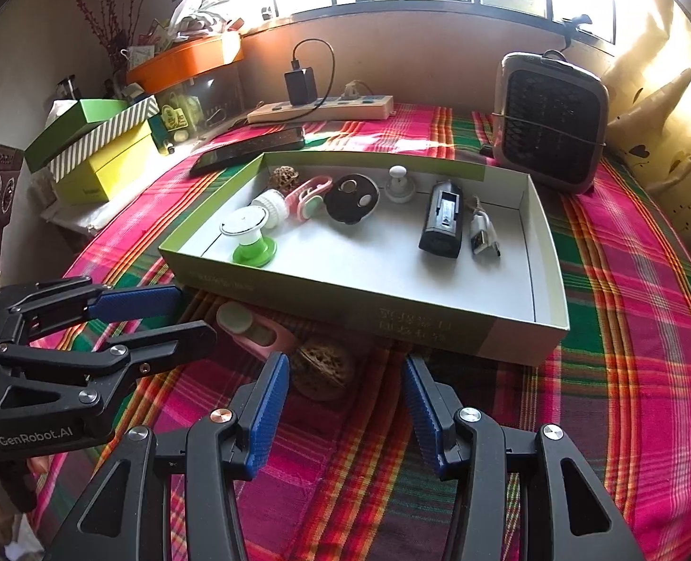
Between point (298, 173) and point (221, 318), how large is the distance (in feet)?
0.494

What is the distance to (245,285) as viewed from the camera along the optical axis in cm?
15.7

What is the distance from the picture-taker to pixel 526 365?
12.7cm

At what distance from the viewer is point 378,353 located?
0.476 feet

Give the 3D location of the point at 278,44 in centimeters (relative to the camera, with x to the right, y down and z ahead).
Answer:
(-14.6, -52.4, 47.7)

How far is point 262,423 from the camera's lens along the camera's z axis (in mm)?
76

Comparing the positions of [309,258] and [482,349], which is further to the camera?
[309,258]

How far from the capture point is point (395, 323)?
0.133 m

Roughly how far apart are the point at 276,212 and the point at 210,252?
0.062 m

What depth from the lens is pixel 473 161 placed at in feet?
0.897

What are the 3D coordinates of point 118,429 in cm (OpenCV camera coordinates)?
(-14.0, 9.1, 12.1)

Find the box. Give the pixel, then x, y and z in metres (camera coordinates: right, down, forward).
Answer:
[509, 342], at (0.074, 0.027, 0.115)

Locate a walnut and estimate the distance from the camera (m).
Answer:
(323, 369), 0.120 m

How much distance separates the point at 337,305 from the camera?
139mm

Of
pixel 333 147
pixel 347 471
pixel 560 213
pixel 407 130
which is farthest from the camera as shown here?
pixel 407 130

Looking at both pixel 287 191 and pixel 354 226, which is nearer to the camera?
pixel 354 226

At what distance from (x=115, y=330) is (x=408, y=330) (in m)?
0.216

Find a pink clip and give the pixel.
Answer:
(259, 330)

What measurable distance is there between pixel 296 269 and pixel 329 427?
0.105m

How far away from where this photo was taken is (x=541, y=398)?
11.4 centimetres
